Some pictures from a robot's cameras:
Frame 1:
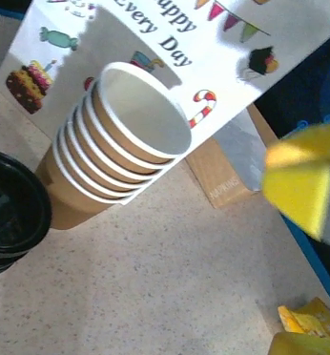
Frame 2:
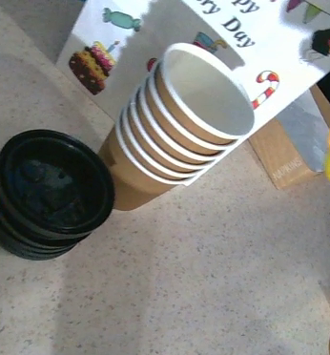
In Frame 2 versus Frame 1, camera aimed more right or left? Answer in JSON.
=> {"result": "left"}
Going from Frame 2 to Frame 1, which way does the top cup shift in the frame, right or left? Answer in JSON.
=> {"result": "left"}
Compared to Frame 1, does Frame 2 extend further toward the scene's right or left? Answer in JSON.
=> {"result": "left"}
